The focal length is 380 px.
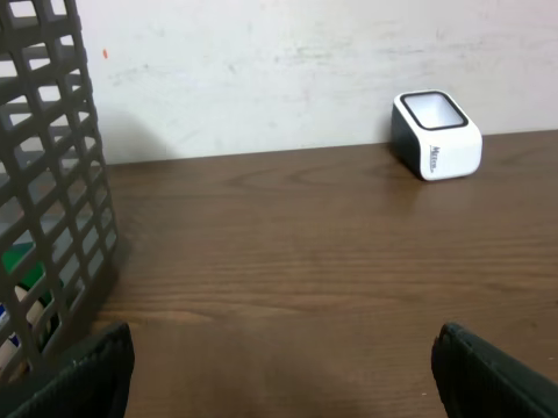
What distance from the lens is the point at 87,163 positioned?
0.974 ft

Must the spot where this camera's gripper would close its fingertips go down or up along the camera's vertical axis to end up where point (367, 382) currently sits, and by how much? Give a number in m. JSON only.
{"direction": "down", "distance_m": 0.087}

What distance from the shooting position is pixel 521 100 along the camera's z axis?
594 mm

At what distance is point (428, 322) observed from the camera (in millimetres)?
300

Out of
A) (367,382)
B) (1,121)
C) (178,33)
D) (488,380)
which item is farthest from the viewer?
(178,33)

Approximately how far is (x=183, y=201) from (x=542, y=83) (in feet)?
1.880

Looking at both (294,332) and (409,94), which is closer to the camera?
(294,332)

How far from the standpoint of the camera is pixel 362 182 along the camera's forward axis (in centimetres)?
50.4

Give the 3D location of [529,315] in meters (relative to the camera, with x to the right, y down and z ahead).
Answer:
(0.201, 0.085, 0.299)

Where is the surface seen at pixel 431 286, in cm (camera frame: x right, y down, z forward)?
(13.6, 6.9, 33.4)

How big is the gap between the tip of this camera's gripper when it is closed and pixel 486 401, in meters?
0.047

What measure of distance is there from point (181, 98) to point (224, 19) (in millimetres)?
128

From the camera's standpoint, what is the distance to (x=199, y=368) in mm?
278

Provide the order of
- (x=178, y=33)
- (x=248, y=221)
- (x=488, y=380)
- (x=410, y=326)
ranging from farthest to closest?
(x=178, y=33) > (x=248, y=221) > (x=410, y=326) > (x=488, y=380)

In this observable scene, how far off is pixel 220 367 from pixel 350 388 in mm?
95

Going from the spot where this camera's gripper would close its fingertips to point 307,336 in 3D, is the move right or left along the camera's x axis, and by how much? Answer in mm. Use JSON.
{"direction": "right", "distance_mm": 23}

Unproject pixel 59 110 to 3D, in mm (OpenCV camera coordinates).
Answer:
(-146, -66, 251)

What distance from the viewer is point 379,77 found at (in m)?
0.563

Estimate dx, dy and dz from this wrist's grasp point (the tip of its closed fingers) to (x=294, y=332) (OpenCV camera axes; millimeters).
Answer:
(13, 65, 205)

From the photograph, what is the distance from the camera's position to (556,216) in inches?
16.24

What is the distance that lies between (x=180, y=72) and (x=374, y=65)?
0.930 feet

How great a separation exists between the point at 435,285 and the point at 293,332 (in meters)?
0.136

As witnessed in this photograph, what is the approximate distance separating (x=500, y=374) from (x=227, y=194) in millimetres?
449

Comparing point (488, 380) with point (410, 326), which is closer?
point (488, 380)

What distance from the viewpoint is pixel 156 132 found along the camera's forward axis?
1.933 ft

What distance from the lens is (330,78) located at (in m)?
0.560

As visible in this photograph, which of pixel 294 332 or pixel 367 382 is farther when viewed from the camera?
pixel 294 332
